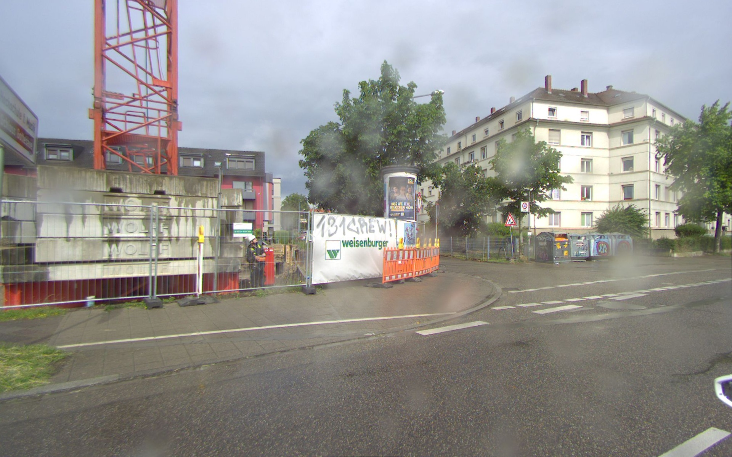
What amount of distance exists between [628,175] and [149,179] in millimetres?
48341

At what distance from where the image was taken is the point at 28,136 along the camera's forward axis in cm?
535

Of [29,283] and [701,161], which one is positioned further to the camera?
[701,161]

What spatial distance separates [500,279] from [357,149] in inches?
354

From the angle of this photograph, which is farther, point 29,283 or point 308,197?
point 308,197

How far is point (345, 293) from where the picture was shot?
393 inches

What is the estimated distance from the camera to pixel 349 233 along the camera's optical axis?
34.2ft

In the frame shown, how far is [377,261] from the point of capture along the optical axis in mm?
11377

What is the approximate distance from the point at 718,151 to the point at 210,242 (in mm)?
32723

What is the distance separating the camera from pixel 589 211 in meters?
44.0

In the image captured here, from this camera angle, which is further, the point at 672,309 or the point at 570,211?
the point at 570,211

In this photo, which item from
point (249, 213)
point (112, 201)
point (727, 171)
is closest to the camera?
point (112, 201)

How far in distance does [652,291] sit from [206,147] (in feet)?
189

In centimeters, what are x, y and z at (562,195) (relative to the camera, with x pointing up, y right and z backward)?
(396, 2217, -4293)

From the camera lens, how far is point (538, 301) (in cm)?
821

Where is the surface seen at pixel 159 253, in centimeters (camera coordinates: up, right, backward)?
(-55, -528, -945)

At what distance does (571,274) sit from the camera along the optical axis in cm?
1334

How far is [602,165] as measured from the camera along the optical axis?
4427cm

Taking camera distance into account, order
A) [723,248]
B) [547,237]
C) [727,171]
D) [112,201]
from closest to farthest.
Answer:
[112,201] → [547,237] → [727,171] → [723,248]

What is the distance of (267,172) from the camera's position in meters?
56.6

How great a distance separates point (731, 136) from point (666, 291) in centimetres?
2614

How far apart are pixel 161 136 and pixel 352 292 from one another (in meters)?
7.22

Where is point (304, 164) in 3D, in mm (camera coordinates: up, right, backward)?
(5097, -5157, -29874)
